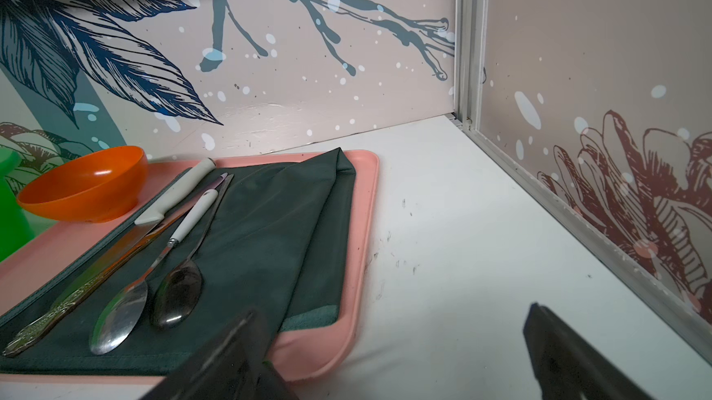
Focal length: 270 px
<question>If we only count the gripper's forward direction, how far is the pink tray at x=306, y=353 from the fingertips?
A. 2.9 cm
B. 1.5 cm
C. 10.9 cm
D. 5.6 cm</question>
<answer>D. 5.6 cm</answer>
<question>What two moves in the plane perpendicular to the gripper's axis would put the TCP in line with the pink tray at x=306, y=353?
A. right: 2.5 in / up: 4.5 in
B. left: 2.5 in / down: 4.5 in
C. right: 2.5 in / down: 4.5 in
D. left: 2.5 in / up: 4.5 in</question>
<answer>B. left: 2.5 in / down: 4.5 in</answer>
